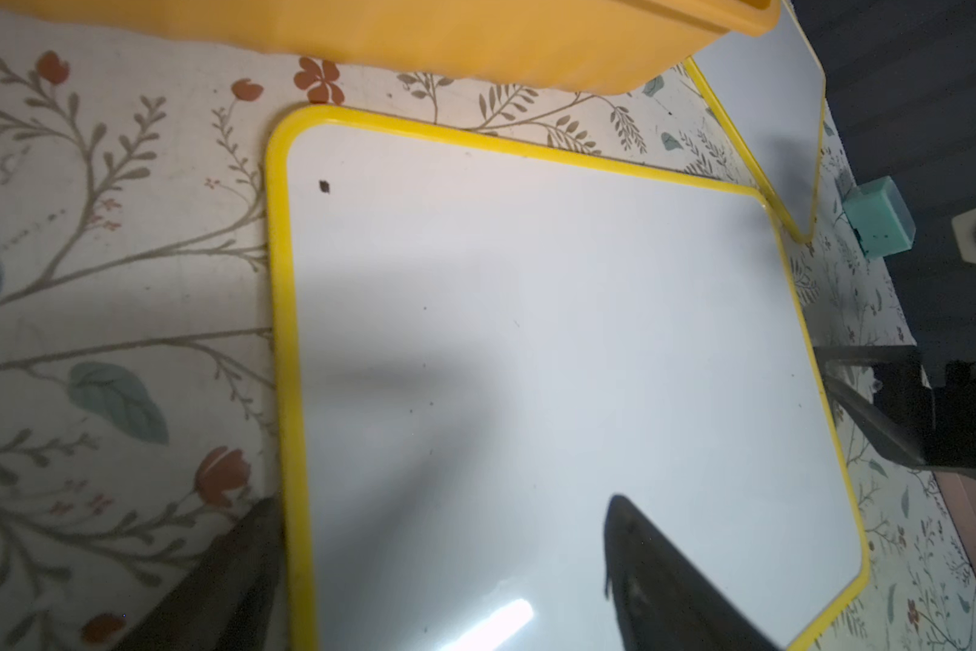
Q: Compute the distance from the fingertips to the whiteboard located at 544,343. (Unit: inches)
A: Approximately 3.0 inches.
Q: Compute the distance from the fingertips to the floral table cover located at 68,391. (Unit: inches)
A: Approximately 3.3 inches.
